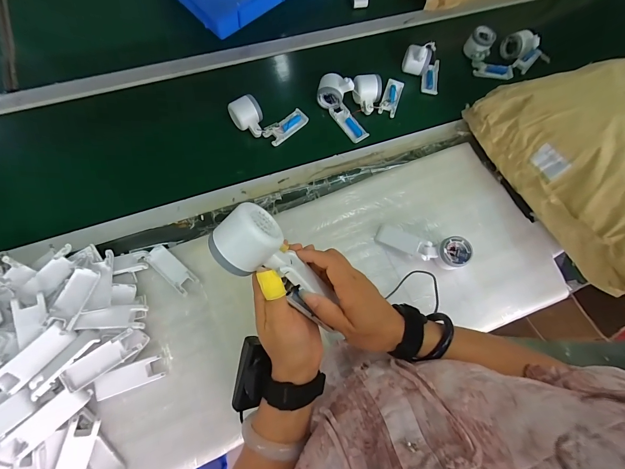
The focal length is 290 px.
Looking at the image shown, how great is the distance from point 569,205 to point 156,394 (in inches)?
30.14

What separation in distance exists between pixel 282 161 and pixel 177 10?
1.575 feet

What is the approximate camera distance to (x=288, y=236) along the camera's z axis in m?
0.583

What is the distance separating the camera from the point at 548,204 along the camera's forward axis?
0.547 metres

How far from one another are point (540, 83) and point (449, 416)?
0.604 m

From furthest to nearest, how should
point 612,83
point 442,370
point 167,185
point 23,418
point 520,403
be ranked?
point 167,185 > point 612,83 > point 23,418 > point 442,370 > point 520,403

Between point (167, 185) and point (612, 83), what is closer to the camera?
point (612, 83)

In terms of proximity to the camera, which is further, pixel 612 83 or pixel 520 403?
pixel 612 83

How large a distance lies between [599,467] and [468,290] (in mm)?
441

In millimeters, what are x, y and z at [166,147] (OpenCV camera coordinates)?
(-373, -222, 755)

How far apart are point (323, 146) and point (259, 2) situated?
0.399 meters

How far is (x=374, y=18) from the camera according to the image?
0.783 metres

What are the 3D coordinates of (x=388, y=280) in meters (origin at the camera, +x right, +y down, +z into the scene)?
(0.147, 0.088, 0.572)

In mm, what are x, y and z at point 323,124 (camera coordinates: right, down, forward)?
(25, -247, 662)

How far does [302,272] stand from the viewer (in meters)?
0.323

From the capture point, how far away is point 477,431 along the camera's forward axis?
22.6 cm

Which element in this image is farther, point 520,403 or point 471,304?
point 471,304

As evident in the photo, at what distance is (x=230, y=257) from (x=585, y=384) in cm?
33.7

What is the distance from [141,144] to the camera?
725 millimetres

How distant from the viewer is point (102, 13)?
69.1cm

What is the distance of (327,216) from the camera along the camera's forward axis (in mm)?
605

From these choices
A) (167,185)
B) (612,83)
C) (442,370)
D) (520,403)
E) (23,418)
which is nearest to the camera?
(520,403)

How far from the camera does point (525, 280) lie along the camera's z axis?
59.9 cm
